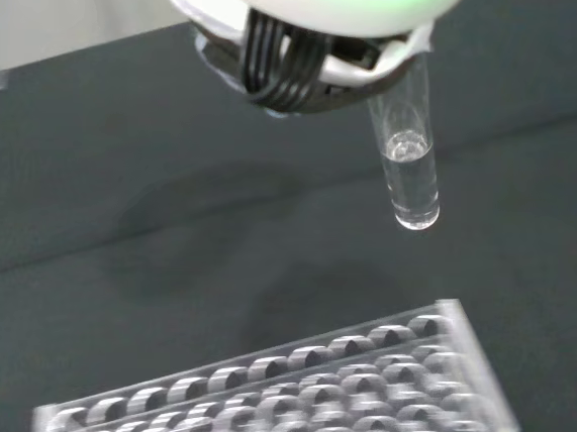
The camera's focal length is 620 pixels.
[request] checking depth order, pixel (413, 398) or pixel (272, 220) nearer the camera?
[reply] pixel (413, 398)
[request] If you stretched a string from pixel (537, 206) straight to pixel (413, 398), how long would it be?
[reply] roughly 19.3 centimetres
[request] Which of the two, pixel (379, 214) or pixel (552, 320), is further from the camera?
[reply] pixel (379, 214)
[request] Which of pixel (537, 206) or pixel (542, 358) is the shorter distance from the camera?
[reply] pixel (542, 358)
